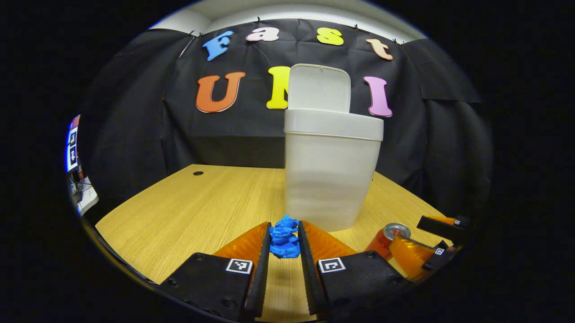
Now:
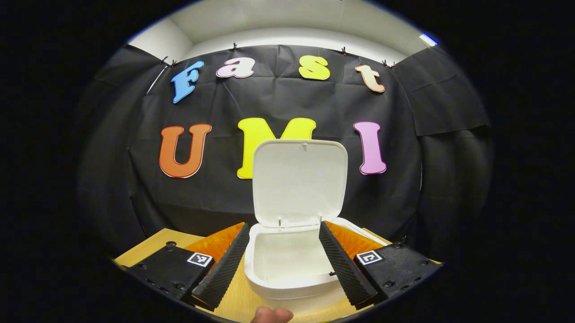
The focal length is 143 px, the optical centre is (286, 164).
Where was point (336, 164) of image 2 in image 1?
[342, 84]
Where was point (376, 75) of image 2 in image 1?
[385, 47]
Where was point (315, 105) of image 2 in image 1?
[331, 61]
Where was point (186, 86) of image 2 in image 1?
[218, 48]
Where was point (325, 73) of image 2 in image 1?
[340, 40]
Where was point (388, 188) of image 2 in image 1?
[395, 135]
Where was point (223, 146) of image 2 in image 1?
[256, 87]
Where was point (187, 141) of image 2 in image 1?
[223, 84]
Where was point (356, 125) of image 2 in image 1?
[365, 78]
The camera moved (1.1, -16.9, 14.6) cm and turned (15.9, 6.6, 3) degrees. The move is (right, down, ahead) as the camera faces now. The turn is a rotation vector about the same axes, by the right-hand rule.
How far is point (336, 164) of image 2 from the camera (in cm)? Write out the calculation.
In image 1: (342, 84)
Lens distortion: too large to triangulate
Depth ≈ 26.9 cm
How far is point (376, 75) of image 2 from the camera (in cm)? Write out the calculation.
In image 1: (385, 47)
Lens distortion: too large to triangulate
Depth ≈ 61.1 cm
